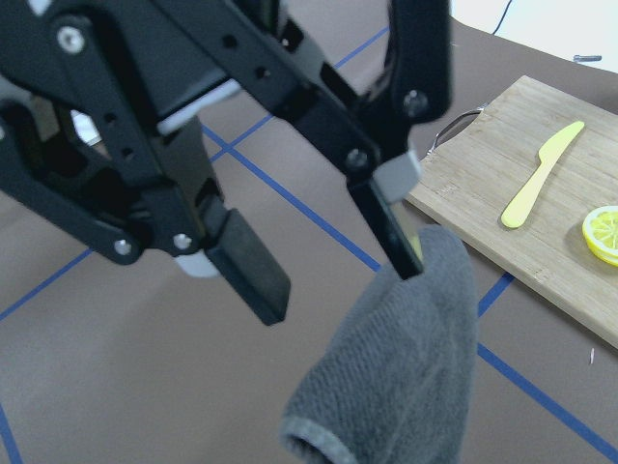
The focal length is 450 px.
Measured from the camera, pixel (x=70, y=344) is 50.5cm away.
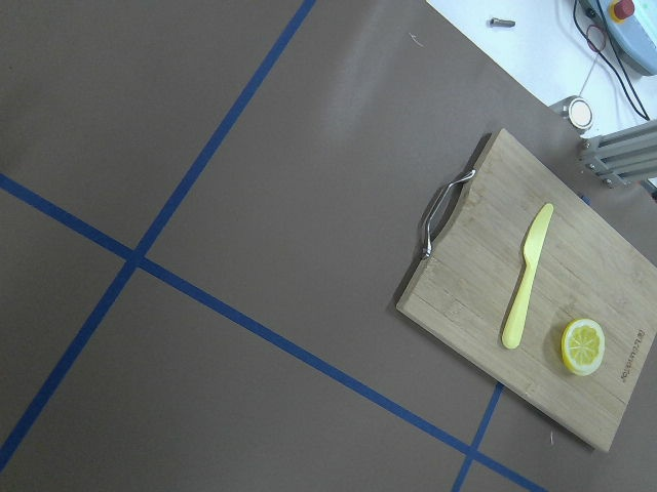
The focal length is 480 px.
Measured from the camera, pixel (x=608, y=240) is 58.6cm away.
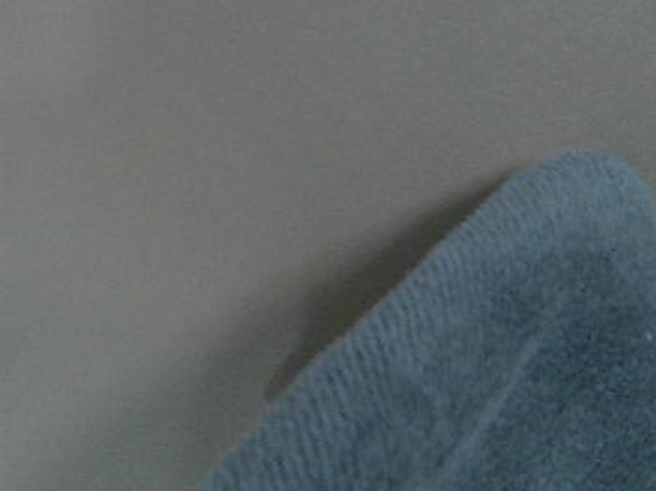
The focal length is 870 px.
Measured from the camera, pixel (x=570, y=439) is 20.6cm away.
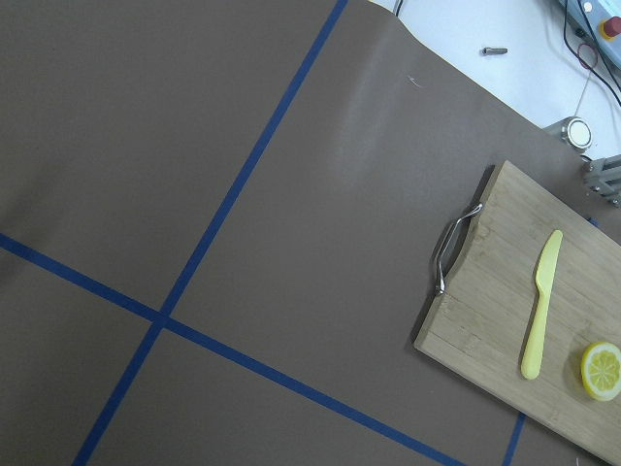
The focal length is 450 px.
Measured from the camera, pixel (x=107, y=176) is 40.3cm away.
